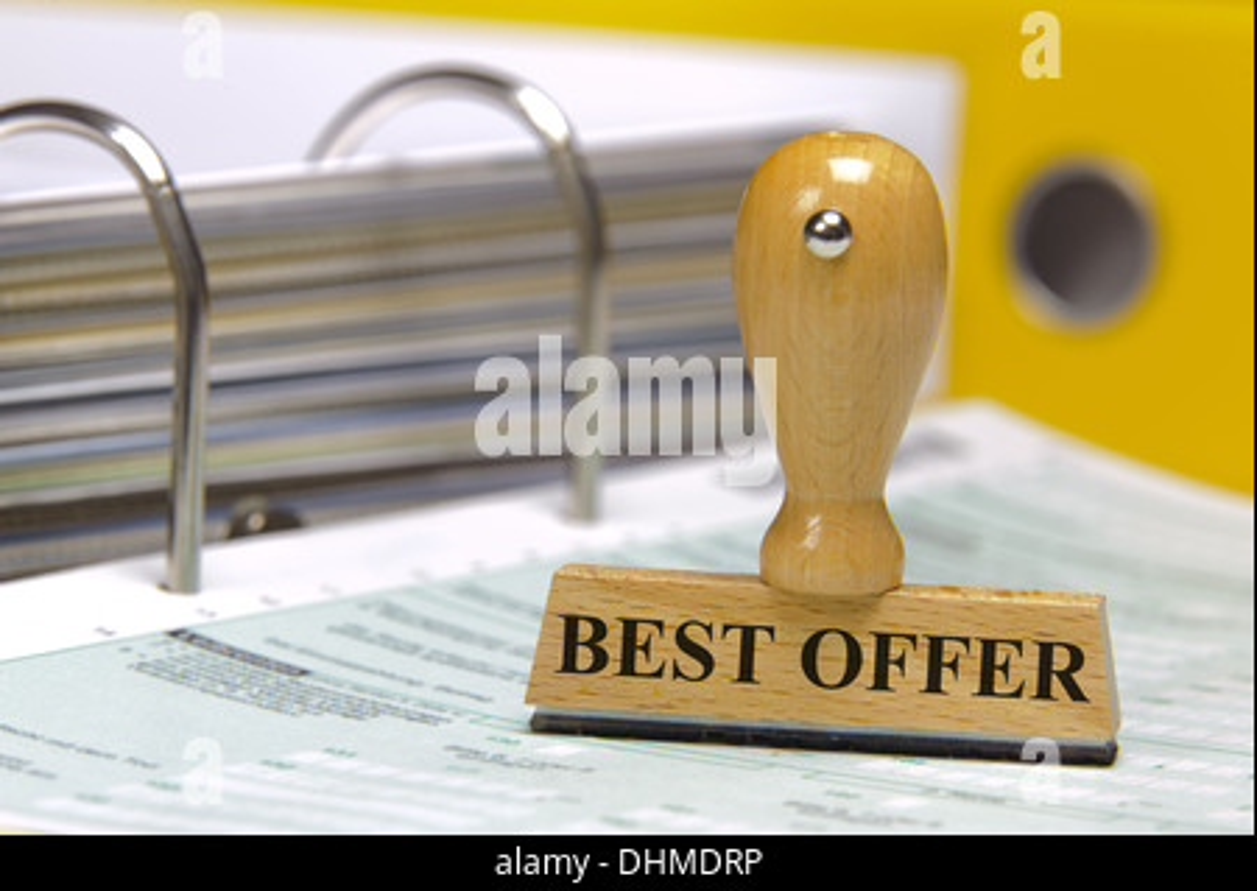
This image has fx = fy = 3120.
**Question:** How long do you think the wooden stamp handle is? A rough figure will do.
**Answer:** Somewhere around 0.06 m.

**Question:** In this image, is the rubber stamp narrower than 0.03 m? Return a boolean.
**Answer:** false

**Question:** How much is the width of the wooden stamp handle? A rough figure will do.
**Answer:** Close to 0.02 m.

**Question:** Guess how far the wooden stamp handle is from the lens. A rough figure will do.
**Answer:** Around 0.39 m.

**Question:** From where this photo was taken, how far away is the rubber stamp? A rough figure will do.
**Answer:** About 0.40 m from the camera.

